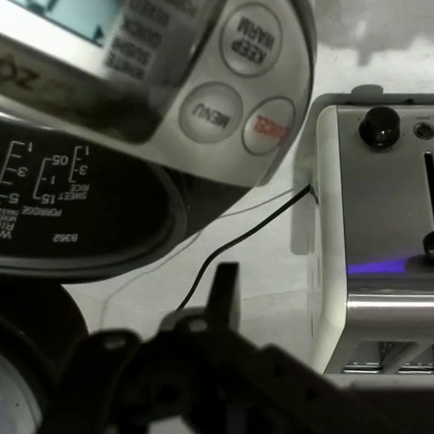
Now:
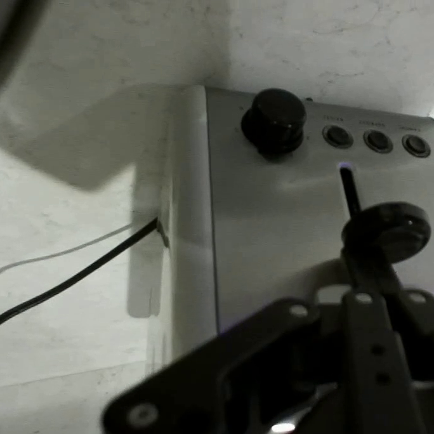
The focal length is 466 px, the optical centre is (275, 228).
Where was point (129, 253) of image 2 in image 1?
[291, 209]
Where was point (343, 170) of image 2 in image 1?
[426, 156]
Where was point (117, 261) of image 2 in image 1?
[283, 214]
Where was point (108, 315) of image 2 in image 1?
[277, 252]
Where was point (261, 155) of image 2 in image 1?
[372, 150]
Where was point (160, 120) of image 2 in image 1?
[309, 124]
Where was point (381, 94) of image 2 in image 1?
out of view
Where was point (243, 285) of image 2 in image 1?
[359, 230]
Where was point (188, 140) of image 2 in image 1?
[327, 143]
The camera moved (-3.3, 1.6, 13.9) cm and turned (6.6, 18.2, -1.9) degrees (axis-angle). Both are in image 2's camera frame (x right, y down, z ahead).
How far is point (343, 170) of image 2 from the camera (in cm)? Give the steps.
Same point in image 1: (426, 156)
Lens distortion: small
Corrected for the turn = (426, 156) rotated by (-6.6, -18.2, 1.9) degrees = (273, 215)
Shift in x = 273 - 343 = -70 px
Pixels from centre = 273 - 275 = -2 px
Depth = (focal length × move right - pixels from centre × move ahead) / shift = (466 × (-3.3) - (-2) × 13.9) / (-70) = (-1537.8 - (-27.8)) / (-70) = -1510 / (-70) = 21.6 cm
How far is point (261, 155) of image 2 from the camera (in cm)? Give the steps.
Same point in image 1: (372, 150)
Lens distortion: small
Corrected for the turn = (372, 150) rotated by (-6.6, -18.2, 1.9) degrees = (224, 206)
Shift in y = 206 - 155 = 51 px
Pixels from centre = 206 - 228 = -22 px
Depth = (focal length × move down - pixels from centre × move ahead) / shift = (466 × 1.6 - (-22) × 13.9) / 51 = (745.6 - (-305.8)) / 51 = 1051.4 / 51 = 20.6 cm
